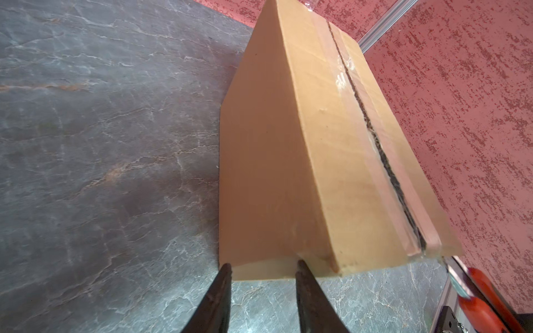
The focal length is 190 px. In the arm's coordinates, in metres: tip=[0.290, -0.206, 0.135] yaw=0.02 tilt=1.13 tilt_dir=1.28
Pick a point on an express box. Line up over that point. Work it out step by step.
Express box: pixel (288, 144)
Where the gripper would land: (192, 285)
Error right in the picture: about 0.002 m
Error up in the picture: about 0.062 m
Picture right, in the arm's axes = (cos(yaw), sin(yaw)) = (cos(0.02), sin(0.02)) = (1.000, 0.020)
Picture up, in the arm's axes = (-sin(yaw), cos(yaw)) = (-0.020, 1.000)
Move = error right * picture right + error up * picture up = 0.002 * (1.000, 0.020) + 0.062 * (-0.020, 1.000) = (0.001, 0.062) m
Goal = tip + move = (0.290, -0.206) + (0.001, 0.062) = (0.291, -0.144) m
Distance to move = sqrt(0.001^2 + 0.062^2) = 0.062 m
Lined up before moving (within 0.02 m)? 0.062 >= 0.02, so no
